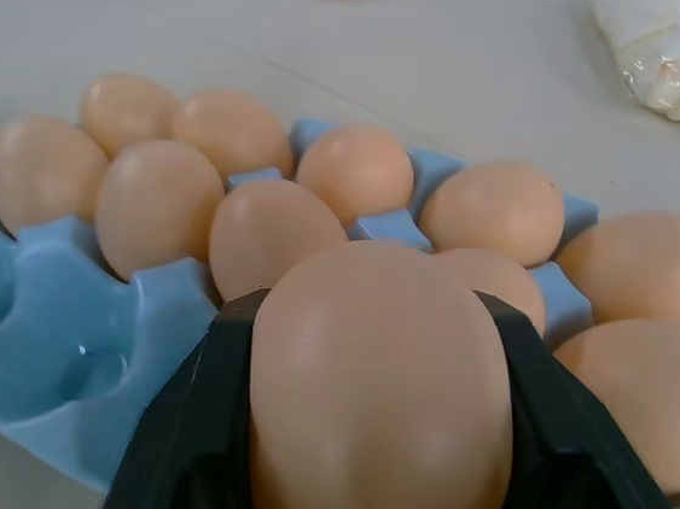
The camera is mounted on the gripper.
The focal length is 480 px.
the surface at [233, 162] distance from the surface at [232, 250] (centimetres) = 5.1
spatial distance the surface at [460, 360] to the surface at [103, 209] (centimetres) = 11.4
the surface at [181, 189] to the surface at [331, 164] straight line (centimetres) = 5.0
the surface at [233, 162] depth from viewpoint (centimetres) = 16.3
